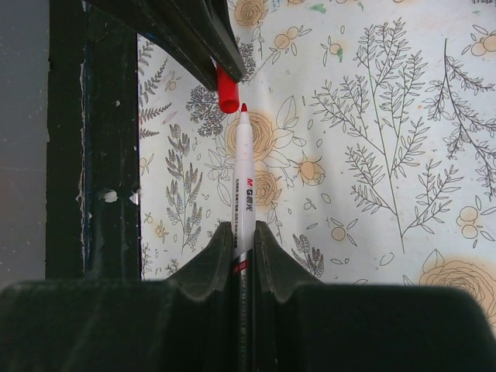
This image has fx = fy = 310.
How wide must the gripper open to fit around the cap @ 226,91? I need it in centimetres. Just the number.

1.1

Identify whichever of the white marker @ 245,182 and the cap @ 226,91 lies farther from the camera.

cap

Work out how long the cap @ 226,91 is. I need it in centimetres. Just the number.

2.2

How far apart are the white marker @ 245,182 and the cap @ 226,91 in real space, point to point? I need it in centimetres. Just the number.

5.8

